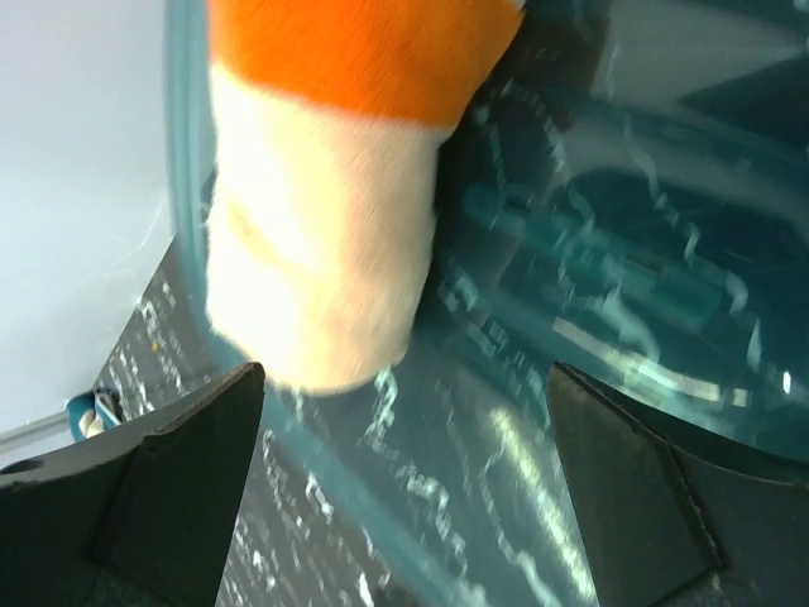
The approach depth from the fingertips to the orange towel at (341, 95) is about 3 in.
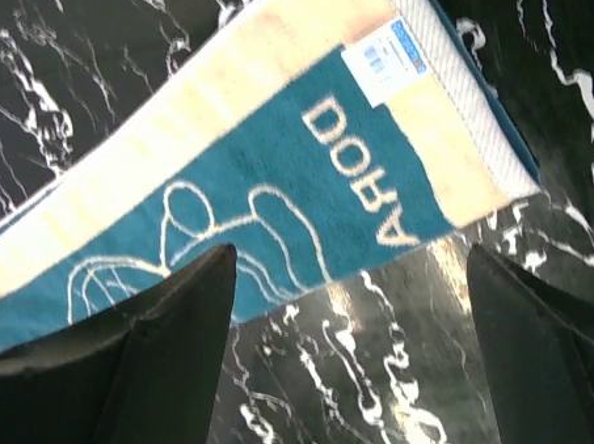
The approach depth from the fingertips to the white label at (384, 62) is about 6 in.
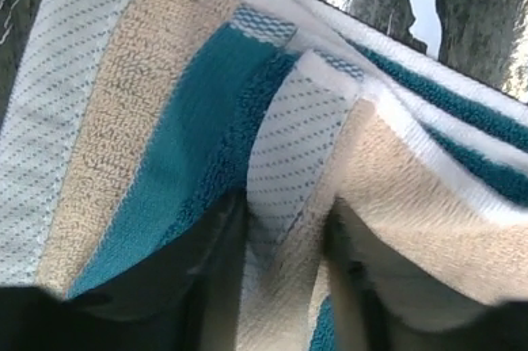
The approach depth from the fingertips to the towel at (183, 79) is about 1 in.
